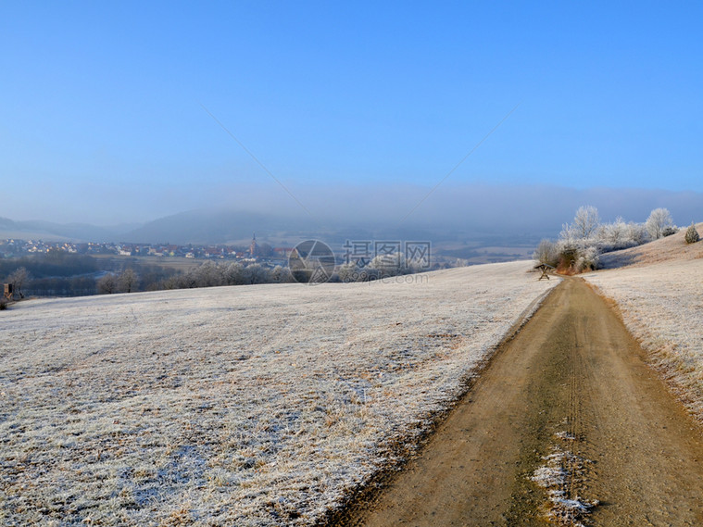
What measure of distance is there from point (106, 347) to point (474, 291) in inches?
1087

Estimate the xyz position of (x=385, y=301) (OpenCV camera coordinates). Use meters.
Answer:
(2.50, 2.77, 28.78)

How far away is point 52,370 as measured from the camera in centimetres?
1314

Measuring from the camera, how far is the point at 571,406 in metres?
8.90

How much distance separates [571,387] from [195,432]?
29.5 ft

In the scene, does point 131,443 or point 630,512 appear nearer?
point 630,512

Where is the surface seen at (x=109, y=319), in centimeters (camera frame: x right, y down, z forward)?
(-1417, 329, 2376)

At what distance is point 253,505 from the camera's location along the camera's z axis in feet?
17.8

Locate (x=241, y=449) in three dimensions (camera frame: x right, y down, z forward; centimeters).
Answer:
(-198, 336, 724)

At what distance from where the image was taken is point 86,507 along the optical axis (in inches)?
220

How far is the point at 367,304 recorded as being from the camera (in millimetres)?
27510

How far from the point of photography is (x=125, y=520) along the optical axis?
5237 mm

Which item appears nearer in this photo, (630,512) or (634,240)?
(630,512)

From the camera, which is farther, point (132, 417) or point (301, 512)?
point (132, 417)

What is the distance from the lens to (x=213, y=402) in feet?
31.7

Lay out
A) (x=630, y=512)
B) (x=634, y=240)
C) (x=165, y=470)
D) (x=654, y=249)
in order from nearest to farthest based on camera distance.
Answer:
(x=630, y=512) < (x=165, y=470) < (x=654, y=249) < (x=634, y=240)

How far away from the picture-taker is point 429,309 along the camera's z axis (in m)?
24.0

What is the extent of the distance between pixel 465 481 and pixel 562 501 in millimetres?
1328

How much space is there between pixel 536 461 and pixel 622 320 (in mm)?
15636

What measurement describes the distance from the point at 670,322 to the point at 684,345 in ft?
13.8

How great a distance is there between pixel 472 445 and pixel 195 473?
4.76 m

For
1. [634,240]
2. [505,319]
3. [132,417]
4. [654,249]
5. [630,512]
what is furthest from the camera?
[634,240]

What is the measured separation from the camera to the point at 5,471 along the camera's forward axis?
6623 millimetres
